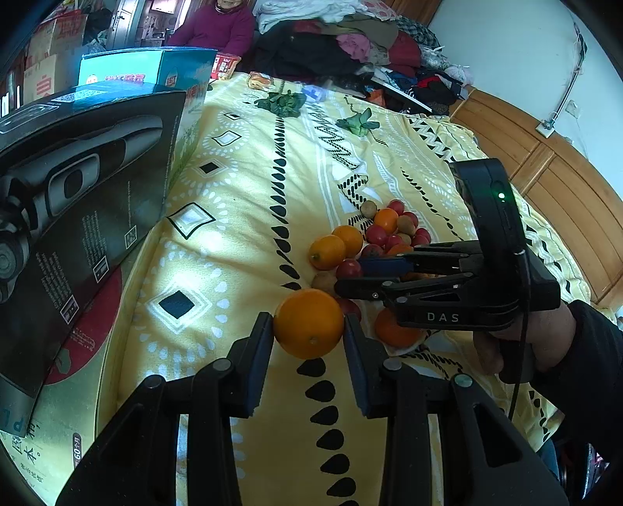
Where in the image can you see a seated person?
(218, 27)

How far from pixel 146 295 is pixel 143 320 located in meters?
0.019

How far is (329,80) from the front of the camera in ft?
3.605

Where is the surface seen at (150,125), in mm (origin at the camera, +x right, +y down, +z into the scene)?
(-80, -67, 85)

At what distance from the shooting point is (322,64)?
40.81 inches

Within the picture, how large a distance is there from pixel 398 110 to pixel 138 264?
1.495 metres

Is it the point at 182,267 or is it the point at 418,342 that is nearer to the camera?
the point at 182,267

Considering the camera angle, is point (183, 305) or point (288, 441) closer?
point (288, 441)

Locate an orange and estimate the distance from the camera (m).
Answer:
(307,323), 0.104 m

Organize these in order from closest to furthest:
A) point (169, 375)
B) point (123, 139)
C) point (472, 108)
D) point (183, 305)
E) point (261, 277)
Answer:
point (123, 139) < point (169, 375) < point (183, 305) < point (261, 277) < point (472, 108)

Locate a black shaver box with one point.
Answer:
(78, 194)

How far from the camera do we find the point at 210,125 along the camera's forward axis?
1.079ft

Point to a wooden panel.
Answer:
[564,202]

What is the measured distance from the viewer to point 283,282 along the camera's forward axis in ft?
0.583

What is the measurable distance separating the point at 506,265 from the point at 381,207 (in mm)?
241

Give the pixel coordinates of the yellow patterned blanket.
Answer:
(241, 187)

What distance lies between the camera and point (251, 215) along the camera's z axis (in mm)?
218

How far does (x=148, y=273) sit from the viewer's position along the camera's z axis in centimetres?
14.5

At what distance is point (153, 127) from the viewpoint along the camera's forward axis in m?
0.089

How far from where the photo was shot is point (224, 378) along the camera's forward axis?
6.8 cm

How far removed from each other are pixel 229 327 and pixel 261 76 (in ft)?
2.844

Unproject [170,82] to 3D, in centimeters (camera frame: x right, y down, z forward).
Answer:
(-10.6, -13.3, 11.9)
